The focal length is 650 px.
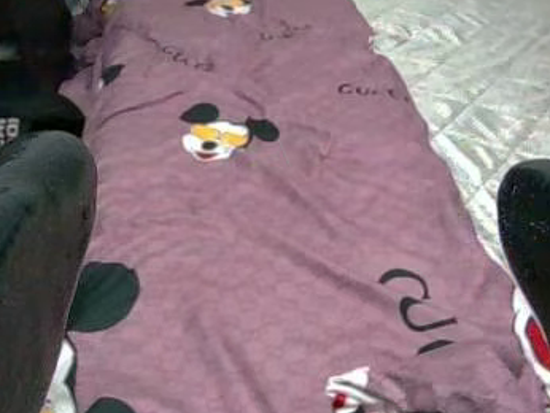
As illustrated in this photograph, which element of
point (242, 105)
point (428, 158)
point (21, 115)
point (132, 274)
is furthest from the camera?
point (21, 115)

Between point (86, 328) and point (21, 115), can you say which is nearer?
point (86, 328)

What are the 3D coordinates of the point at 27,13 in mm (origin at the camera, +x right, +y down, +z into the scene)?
(-423, -329, 1067)

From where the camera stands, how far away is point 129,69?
94.8 cm

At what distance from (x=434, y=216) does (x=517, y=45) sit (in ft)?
1.751

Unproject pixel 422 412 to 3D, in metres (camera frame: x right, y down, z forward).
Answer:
(0.087, 0.121, 0.401)

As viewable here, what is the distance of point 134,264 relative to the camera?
2.013 ft

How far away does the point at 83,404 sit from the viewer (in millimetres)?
488

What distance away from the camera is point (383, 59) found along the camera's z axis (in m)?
0.947

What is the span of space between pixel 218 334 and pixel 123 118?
1.346 feet

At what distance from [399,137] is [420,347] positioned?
0.322m

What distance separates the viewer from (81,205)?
0.093 meters

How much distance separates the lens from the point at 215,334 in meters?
0.535

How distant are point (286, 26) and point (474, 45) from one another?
12.08 inches

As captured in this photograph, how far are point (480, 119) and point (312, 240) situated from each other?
0.349m

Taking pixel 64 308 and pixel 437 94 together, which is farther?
pixel 437 94

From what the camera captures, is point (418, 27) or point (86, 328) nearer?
point (86, 328)

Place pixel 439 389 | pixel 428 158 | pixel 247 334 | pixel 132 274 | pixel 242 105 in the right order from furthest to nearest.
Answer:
pixel 242 105 > pixel 428 158 > pixel 132 274 > pixel 247 334 > pixel 439 389

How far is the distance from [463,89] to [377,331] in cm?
50.5

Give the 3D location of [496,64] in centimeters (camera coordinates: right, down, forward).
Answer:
(33.7, -21.7, 97.8)

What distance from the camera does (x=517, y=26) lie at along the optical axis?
109.9 centimetres

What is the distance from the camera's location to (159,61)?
959mm

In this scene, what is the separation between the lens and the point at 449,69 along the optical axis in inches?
38.17
